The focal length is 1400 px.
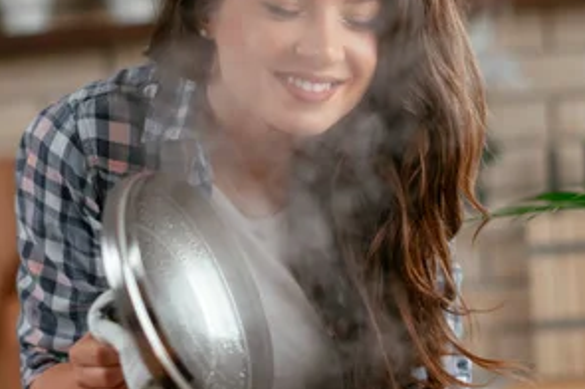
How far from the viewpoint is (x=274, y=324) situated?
1.49m

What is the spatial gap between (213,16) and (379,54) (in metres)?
0.17

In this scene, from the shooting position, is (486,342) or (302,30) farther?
(486,342)

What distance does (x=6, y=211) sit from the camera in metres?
2.99

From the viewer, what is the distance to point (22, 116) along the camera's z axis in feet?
10.0

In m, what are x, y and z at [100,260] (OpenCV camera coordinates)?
(-0.20, 0.07, 1.43)

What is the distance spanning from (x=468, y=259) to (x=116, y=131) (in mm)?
1533

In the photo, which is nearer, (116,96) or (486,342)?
(116,96)

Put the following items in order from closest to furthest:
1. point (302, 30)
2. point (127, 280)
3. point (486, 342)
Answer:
point (127, 280) → point (302, 30) → point (486, 342)

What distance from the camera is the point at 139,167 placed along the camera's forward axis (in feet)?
4.77

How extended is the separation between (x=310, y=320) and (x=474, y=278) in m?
1.43

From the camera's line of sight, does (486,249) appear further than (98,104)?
Yes

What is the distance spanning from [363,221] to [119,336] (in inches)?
21.9

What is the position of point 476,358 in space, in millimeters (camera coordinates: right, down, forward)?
(181, 161, 1391)

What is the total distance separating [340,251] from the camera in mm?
1512

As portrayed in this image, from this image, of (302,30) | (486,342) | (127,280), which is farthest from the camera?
(486,342)

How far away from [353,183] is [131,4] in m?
1.46

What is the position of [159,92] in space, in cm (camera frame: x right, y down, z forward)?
(-14, -11, 148)

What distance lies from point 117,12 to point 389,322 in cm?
159

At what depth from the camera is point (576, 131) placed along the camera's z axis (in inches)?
114

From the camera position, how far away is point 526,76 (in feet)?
9.56

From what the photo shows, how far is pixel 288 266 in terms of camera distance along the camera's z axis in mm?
1508

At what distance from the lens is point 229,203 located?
151 cm
